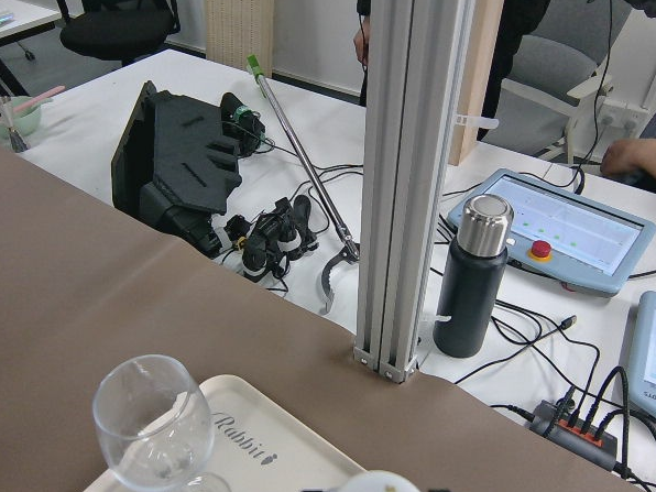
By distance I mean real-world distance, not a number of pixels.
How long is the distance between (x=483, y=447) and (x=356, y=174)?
0.666 meters

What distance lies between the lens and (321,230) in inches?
36.46

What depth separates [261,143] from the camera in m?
1.145

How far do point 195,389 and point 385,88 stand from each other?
0.251 meters

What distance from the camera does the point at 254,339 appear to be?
2.022 ft

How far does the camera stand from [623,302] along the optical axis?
794 mm

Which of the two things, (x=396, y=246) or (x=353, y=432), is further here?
(x=353, y=432)

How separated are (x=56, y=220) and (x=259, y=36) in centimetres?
204.6

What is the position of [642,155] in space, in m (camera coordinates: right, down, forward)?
(0.658, -0.189, 1.056)

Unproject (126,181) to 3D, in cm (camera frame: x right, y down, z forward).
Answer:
(-33.6, -10.8, 84.9)

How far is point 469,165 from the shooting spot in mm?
1085

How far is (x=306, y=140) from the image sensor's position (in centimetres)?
117.2

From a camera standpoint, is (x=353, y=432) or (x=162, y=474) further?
(x=353, y=432)

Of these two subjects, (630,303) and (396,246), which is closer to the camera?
(396,246)

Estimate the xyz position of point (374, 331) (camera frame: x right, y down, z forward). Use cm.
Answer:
(5.0, 9.1, 54.0)

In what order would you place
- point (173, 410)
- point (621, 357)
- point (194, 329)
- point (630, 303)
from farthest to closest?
point (630, 303) > point (621, 357) > point (194, 329) > point (173, 410)

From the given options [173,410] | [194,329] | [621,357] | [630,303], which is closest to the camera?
[173,410]

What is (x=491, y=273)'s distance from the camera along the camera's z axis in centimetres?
60.7

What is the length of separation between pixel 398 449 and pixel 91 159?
0.928 metres

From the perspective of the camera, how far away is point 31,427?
0.537 meters

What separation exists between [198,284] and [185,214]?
17.7 cm

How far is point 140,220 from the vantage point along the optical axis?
0.867 meters

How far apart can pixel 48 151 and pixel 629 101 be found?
2.110 metres
